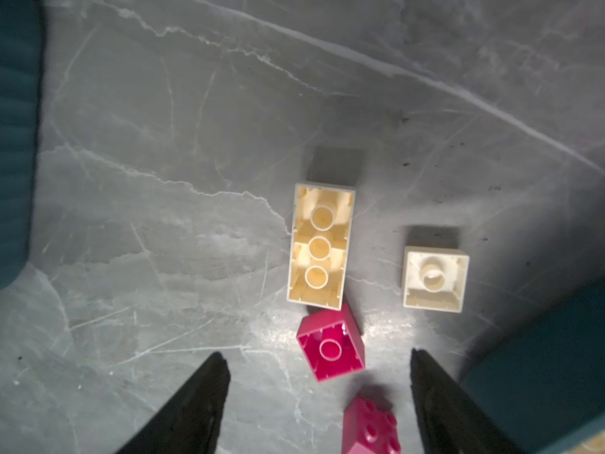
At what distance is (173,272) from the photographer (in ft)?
0.621

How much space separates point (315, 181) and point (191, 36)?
0.108m

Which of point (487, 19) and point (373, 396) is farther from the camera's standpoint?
point (373, 396)

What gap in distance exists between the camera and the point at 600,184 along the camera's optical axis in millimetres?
124

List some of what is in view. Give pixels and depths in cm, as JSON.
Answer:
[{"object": "square cream brick", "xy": [435, 279], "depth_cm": 14.3}, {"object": "long cream brick", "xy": [321, 245], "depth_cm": 14.1}]

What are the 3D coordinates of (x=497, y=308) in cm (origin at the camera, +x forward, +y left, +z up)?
(14.8, -11.7, -4.6)

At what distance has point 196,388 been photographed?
7.3cm

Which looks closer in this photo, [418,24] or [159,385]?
[418,24]

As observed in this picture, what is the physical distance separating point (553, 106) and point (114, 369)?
0.344 meters

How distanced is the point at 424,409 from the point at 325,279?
0.072 m

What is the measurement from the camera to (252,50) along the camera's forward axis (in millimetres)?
144

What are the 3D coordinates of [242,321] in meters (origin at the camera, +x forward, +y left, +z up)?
(0.187, 0.042, -0.063)

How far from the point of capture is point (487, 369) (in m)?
0.143

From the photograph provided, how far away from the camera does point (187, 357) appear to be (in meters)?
0.204

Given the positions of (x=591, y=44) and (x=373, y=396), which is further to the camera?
(x=373, y=396)

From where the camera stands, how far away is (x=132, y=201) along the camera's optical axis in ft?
0.599

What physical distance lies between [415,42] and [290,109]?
7.3cm

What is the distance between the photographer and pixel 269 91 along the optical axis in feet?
0.483
